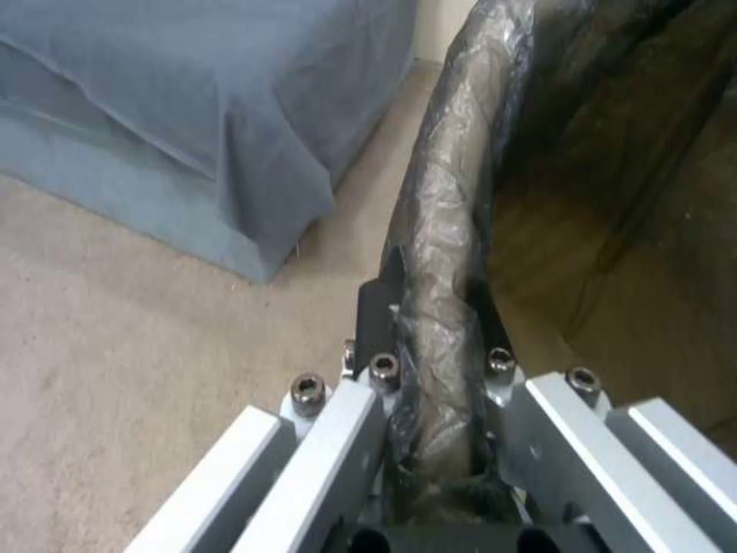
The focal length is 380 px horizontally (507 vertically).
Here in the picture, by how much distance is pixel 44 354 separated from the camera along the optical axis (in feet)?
1.89

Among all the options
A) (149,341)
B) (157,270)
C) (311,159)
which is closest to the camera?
(311,159)

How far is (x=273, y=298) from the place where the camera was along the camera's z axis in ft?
2.07

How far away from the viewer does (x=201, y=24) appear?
1.637 ft

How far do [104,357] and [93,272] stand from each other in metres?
0.17

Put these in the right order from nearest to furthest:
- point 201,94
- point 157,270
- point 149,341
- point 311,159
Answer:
point 201,94 < point 311,159 < point 149,341 < point 157,270

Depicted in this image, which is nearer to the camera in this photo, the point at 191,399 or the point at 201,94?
the point at 201,94

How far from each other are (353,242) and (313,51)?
0.26m

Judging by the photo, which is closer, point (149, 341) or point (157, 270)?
point (149, 341)

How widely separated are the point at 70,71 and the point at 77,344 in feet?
1.00

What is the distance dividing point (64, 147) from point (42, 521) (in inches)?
18.77

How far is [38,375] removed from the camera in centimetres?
55.6

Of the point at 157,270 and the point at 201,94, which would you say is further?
the point at 157,270

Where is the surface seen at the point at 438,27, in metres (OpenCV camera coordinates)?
(0.192, -0.526, 1.029)

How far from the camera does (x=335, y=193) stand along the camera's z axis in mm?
778

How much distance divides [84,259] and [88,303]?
97mm

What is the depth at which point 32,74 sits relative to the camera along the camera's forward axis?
0.56m

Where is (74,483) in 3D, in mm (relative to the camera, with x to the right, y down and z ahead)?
(-369, 188, 467)

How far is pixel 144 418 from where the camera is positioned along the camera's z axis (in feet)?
1.69

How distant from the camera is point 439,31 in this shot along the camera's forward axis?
1036mm

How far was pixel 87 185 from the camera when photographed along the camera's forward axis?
0.71 m

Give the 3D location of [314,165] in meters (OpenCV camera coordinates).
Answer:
(-0.074, -0.120, 0.514)

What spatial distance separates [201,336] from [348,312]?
0.23 m
